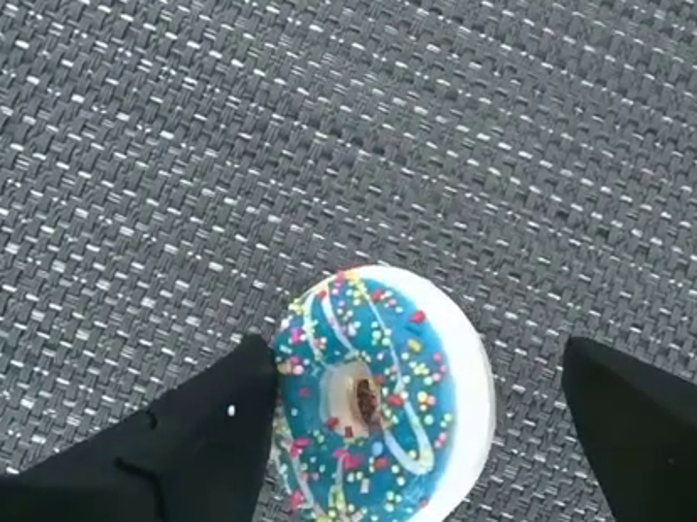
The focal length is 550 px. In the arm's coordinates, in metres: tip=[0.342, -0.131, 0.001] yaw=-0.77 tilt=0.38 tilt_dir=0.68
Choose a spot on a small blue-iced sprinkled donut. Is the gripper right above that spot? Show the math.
Small blue-iced sprinkled donut: pixel (377, 404)
Going straight down, the gripper lands at: (421, 358)
Gap right in the picture ≈ -0.009 m
Gap up in the picture ≈ -0.006 m
Picture right, in the arm's axes = (cos(yaw), sin(yaw)) = (cos(-0.77), sin(-0.77)) = (0.718, -0.696)
Picture up, in the arm's axes = (-sin(yaw), cos(yaw)) = (0.696, 0.718)
Move = gap right * picture right + gap up * picture up = -0.009 * (0.718, -0.696) + (-0.006) * (0.696, 0.718) = (-0.011, 0.002) m
Target = tip + move = (0.342, -0.131) + (-0.011, 0.002) = (0.331, -0.129) m
Distance to move = sqrt((-0.011)^2 + 0.002^2) = 0.011 m
Lined up (within 0.02 m)? 0.011 < 0.02, so yes
